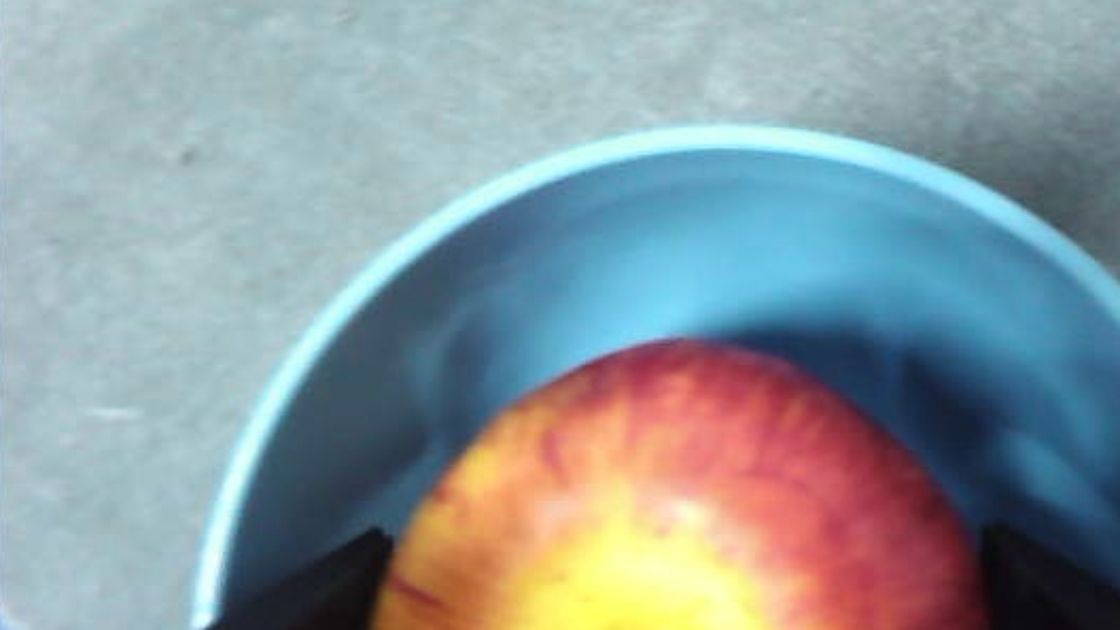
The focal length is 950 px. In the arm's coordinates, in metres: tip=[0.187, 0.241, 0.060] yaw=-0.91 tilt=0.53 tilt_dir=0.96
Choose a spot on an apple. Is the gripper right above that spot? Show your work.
Apple: pixel (681, 597)
Where the gripper would land: (694, 557)
Offset right in the image: about 0.003 m
Offset up in the image: about -0.001 m
Image right, in the arm's axes = (cos(yaw), sin(yaw)) = (cos(-0.91), sin(-0.91)) = (0.614, -0.790)
Image up, in the arm's axes = (-sin(yaw), cos(yaw)) = (0.790, 0.614)
Move = offset right * image right + offset up * image up = 0.003 * (0.614, -0.790) + (-0.001) * (0.790, 0.614) = (0.001, -0.003) m
New position = tip + move = (0.187, 0.241) + (0.001, -0.003) = (0.188, 0.238) m
Distance to move = sqrt(0.001^2 + (-0.003)^2) = 0.003 m
Lined up (within 0.02 m)? 0.003 < 0.02, so yes
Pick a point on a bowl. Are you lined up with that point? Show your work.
Bowl: pixel (692, 225)
Where the gripper would land: (694, 557)
Offset right in the image: about -0.001 m
Offset up in the image: about 0.044 m
Image right, in the arm's axes = (cos(yaw), sin(yaw)) = (cos(-0.91), sin(-0.91)) = (0.614, -0.790)
Image up, in the arm's axes = (-sin(yaw), cos(yaw)) = (0.790, 0.614)
Move = offset right * image right + offset up * image up = -0.001 * (0.614, -0.790) + 0.044 * (0.790, 0.614) = (0.034, 0.028) m
New position = tip + move = (0.187, 0.241) + (0.034, 0.028) = (0.221, 0.269) m
Distance to move = sqrt(0.034^2 + 0.028^2) = 0.044 m
Lined up (within 0.02 m)? 0.044 >= 0.02, so no
